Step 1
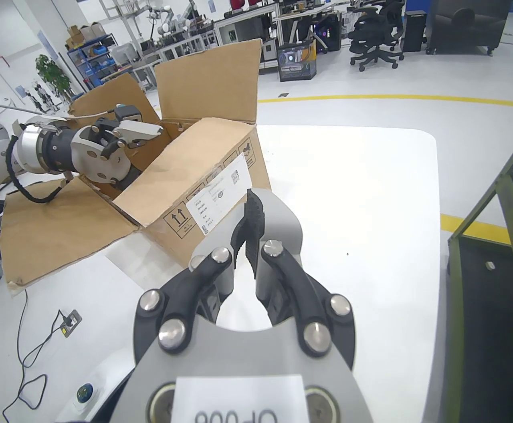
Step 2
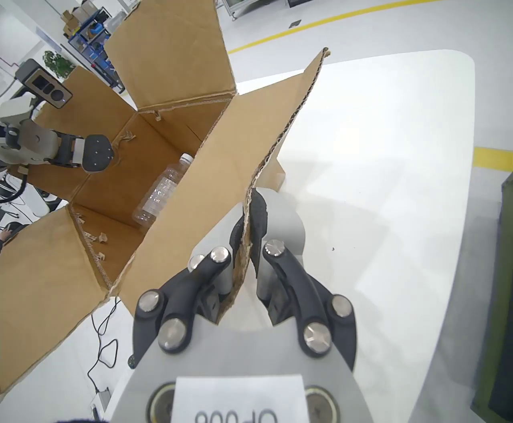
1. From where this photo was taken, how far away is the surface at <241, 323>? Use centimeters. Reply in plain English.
I'd say 26.0 centimeters.
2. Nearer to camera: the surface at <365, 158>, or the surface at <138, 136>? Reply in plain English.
Pretty sure it's the surface at <365, 158>.
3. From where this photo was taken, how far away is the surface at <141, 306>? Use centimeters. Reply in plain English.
Looks like 6.4 centimeters.
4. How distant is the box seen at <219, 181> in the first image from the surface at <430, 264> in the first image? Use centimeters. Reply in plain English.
They're about 32.4 centimeters apart.
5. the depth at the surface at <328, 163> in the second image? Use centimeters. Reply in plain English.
Close to 29.9 centimeters.
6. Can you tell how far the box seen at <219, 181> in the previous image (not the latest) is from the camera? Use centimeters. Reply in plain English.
I'd say 29.0 centimeters.
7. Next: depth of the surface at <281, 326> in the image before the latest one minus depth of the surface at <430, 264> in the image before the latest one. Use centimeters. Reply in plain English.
That's about -19.2 centimeters.
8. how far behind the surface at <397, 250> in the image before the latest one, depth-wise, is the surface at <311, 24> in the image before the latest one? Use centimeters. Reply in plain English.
It's 236.3 centimeters farther away.
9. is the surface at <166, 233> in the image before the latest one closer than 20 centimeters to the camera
no
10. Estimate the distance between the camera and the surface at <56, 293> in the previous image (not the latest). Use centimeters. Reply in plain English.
I'd estimate 116.0 centimeters.
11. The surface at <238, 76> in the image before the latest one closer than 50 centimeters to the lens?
yes
